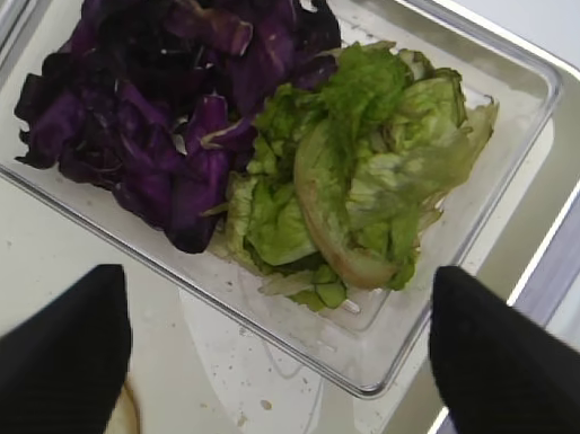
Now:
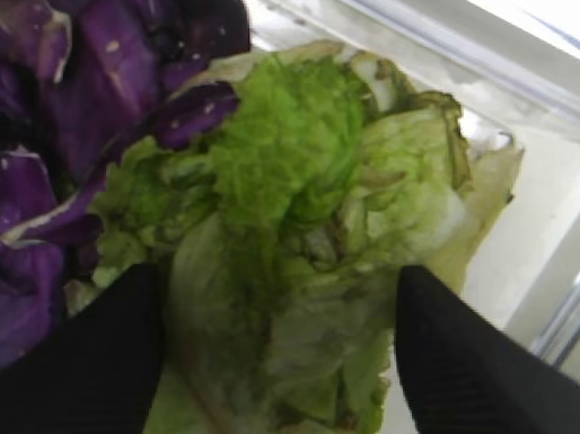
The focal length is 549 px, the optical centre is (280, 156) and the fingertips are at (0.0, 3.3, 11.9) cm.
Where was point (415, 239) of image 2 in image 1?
[433, 142]
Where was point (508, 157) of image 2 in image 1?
[490, 109]
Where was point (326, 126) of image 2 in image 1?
[386, 70]
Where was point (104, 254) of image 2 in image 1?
[257, 149]
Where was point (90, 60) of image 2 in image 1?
[258, 45]
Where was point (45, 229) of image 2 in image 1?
[223, 138]
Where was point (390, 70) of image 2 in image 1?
[421, 57]
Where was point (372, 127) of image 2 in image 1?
[411, 87]
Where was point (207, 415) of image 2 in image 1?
[314, 231]
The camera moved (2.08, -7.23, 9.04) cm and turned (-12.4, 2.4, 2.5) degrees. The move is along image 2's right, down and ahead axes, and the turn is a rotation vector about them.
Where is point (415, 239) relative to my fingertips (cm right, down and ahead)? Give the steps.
Match in image 1: (433, 142)
Lens distortion: small
Without the rotation = (433, 142) rotated by (12.4, -2.4, -2.5) degrees = (409, 15)
Disparity in y = 15 - 239 = -224 px
Pixels from centre = 15 - 156 = -141 px
Depth = (focal length × move down - pixels from centre × move ahead) / disparity = (549 × (-7.23) - (-141) × 9.04) / (-224) = (-3969.27 - (-1274.64)) / (-224) = -2694.63 / (-224) = 12.0 cm
Right of the camera = (x - centre x) × depth / focal length = (415 - 280) × 12.0 / 549 = 3.0 cm
Down from the camera = (y - centre y) × depth / focal length = (239 - 156) × 12.0 / 549 = 1.8 cm
From the fingertips = (right, down, depth) - fingertips = (3.0, 1.8, 12.0) - (0.0, 3.3, 11.9) = (3.0, -1.5, 0.1) cm
Is that point where the fingertips would close? maybe
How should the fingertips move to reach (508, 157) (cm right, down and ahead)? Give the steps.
Match in image 1: (490, 109)
Lens distortion: small
Without the rotation = (490, 109) rotated by (12.4, -2.4, -2.5) degrees = (468, -22)
Disparity in y = -22 - 157 = -179 px
Pixels from centre = -22 - 156 = -178 px
Depth = (focal length × move down - pixels from centre × move ahead) / disparity = (549 × (-7.23) - (-178) × 9.04) / (-179) = (-3969.27 - (-1609.12)) / (-179) = -2360.15 / (-179) = 13.2 cm
Right of the camera = (x - centre x) × depth / focal length = (508 - 280) × 13.2 / 549 = 5.5 cm
Down from the camera = (y - centre y) × depth / focal length = (157 - 156) × 13.2 / 549 = 0.0 cm
From the fingertips = (right, down, depth) - fingertips = (5.5, 0.0, 13.2) - (0.0, 3.3, 11.9) = (5.5, -3.3, 1.3) cm
Is that point where the fingertips would close? no
